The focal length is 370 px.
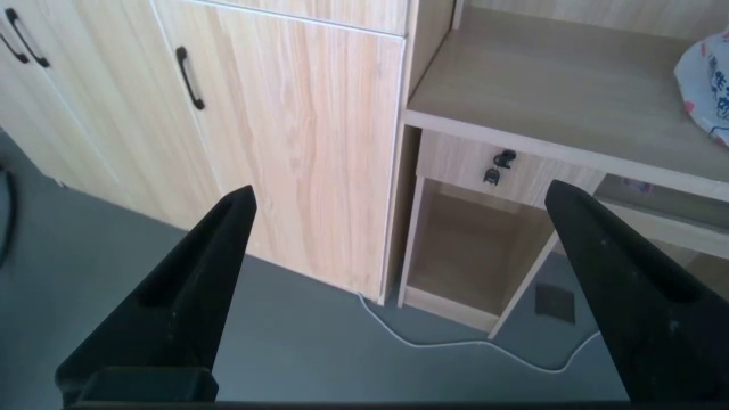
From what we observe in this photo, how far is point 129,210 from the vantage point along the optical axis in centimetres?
132.5

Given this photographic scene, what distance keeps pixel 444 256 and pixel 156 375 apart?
3.406 ft

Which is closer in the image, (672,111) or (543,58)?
(672,111)

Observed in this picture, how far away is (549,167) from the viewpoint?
1.900 ft

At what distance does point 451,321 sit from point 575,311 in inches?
14.29

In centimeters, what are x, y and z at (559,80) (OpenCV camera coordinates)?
(33.4, -22.7, 65.1)

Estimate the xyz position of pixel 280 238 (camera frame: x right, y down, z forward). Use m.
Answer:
(-0.216, 0.068, 0.986)

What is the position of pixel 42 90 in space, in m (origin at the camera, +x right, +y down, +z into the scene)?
(-0.768, -0.292, 0.912)

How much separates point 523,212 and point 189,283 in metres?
1.064

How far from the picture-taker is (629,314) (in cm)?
8.9

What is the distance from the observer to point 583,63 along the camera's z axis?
69.3cm

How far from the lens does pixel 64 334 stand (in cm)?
106.9

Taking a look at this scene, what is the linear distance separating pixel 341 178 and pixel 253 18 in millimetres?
307

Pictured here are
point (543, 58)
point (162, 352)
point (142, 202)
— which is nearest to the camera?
point (162, 352)

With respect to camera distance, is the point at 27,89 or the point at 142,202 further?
the point at 142,202

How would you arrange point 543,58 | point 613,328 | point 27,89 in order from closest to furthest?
point 613,328 < point 543,58 < point 27,89

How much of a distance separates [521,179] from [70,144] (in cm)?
115.8

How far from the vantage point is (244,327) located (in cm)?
104.6

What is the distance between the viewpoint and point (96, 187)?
3.934ft

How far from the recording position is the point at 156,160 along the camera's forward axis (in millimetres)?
938

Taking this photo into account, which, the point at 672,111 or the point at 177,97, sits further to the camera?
the point at 177,97

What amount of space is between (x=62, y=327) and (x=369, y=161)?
1038 mm

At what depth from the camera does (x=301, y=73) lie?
602 mm
